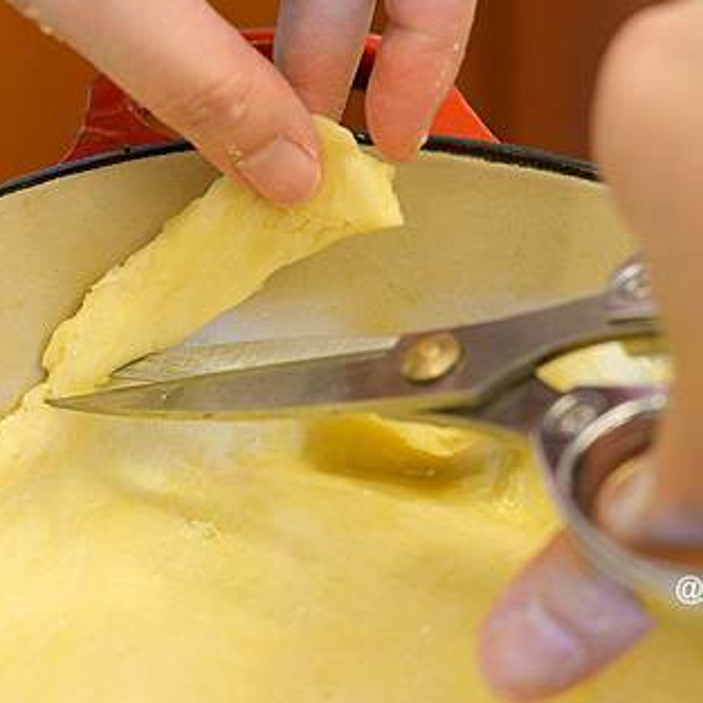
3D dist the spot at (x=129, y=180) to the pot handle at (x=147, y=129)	2.9 cm
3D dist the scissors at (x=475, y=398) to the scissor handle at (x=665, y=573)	7.5 cm
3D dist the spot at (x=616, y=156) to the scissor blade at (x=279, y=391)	14.2 cm
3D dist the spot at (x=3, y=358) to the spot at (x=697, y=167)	24.0 cm
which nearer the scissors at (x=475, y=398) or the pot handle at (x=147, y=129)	the scissors
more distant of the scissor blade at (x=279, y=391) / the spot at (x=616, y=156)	the scissor blade at (x=279, y=391)
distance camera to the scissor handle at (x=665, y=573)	40.7 cm
